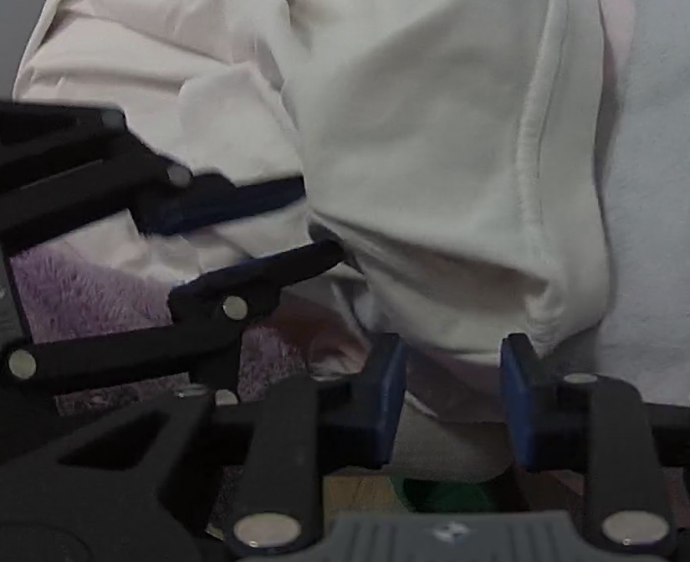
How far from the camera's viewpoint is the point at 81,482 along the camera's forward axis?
0.224 feet

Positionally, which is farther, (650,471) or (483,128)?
(483,128)

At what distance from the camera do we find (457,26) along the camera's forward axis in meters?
0.185

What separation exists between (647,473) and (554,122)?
0.476ft

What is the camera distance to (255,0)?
0.945 ft

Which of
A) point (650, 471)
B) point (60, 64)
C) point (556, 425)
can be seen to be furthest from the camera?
point (60, 64)

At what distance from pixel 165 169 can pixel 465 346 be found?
103 mm

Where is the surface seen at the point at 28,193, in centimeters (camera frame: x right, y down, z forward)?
(-8.7, -2.1, 15.4)

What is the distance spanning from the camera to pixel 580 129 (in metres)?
0.190

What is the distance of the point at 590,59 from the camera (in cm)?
19.5

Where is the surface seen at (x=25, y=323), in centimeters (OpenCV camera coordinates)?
(-8.0, 1.3, 14.3)

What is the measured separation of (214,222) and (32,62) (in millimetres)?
419

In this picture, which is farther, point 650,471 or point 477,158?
point 477,158

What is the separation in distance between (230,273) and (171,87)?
250mm

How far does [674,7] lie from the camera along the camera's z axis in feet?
0.623

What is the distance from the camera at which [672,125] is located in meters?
0.181

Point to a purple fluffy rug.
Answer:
(104, 296)

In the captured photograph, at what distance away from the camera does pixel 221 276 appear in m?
0.173
